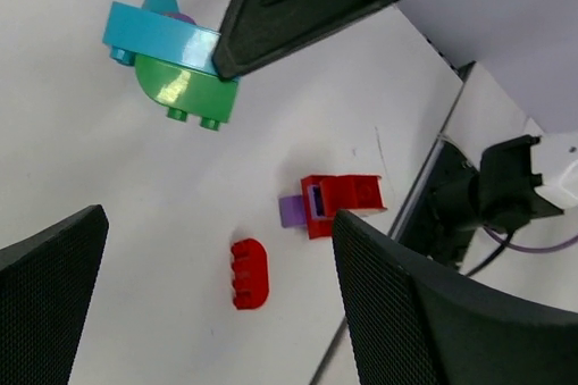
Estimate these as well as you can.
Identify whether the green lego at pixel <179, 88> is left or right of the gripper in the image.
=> left
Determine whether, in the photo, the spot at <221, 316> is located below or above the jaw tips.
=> below
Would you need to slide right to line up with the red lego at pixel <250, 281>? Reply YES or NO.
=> YES
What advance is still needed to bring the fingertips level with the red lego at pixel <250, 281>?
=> about 91 mm
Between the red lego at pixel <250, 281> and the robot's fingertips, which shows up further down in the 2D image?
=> the red lego at pixel <250, 281>
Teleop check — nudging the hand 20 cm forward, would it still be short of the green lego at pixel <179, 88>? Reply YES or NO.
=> NO
